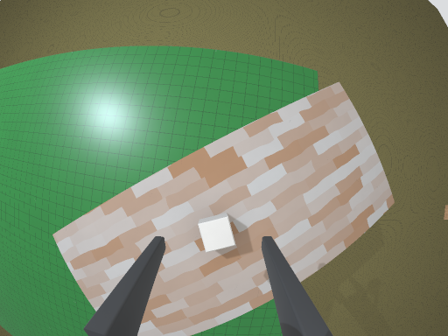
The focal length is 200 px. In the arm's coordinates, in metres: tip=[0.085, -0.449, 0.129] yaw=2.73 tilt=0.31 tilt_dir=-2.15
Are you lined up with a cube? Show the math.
Cube: pixel (216, 232)
Where the gripper would land: (212, 215)
Gap right in the image ≈ 0.005 m
Gap up in the image ≈ -0.016 m
Image right, in the arm's axes = (cos(yaw), sin(yaw)) = (cos(2.73), sin(2.73)) = (-0.916, 0.400)
Image up, in the arm's axes = (-sin(yaw), cos(yaw)) = (-0.400, -0.916)
Move = gap right * image right + gap up * image up = 0.005 * (-0.916, 0.400) + (-0.016) * (-0.400, -0.916) = (0.002, 0.017) m
Target = tip + move = (0.085, -0.449) + (0.002, 0.017) = (0.087, -0.432) m
Distance to move = sqrt(0.002^2 + 0.017^2) = 0.017 m
Lined up (within 0.02 m)? 0.017 < 0.02, so yes
